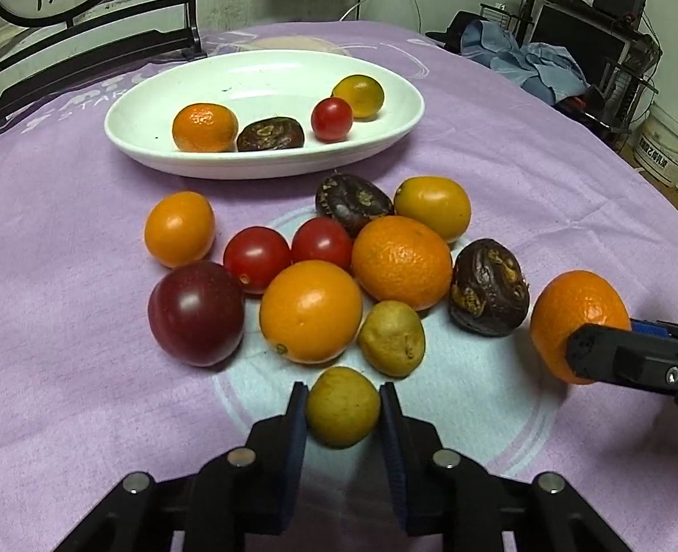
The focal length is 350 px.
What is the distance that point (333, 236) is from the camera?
153 millimetres

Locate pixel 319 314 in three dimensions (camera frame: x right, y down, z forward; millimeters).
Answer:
(-7, 13, 120)

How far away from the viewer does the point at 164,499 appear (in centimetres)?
6.2

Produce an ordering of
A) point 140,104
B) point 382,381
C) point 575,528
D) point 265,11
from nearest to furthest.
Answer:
point 575,528
point 382,381
point 140,104
point 265,11

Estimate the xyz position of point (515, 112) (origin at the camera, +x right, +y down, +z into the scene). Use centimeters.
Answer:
(20.9, -19.9, 35.0)

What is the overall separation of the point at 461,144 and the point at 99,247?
282 mm

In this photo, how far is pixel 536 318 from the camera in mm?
118

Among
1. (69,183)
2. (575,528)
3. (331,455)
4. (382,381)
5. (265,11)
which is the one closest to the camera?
(575,528)

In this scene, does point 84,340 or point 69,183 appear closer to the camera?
point 84,340

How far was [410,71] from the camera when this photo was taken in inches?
15.50

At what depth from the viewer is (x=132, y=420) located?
110 mm

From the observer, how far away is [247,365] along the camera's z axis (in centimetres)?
13.3

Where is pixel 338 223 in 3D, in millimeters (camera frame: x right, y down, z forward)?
(0, -24, 161)

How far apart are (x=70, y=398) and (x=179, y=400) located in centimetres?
5.3

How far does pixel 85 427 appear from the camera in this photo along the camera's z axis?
103mm

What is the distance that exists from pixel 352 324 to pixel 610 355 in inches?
3.66

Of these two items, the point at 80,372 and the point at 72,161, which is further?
the point at 72,161

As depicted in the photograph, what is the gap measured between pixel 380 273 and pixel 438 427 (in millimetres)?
64

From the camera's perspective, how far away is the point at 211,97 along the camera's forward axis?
0.296m

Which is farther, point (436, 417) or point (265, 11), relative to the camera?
point (265, 11)

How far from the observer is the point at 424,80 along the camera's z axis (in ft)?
1.224

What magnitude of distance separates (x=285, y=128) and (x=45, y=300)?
6.63 inches

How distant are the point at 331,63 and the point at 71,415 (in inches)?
14.72
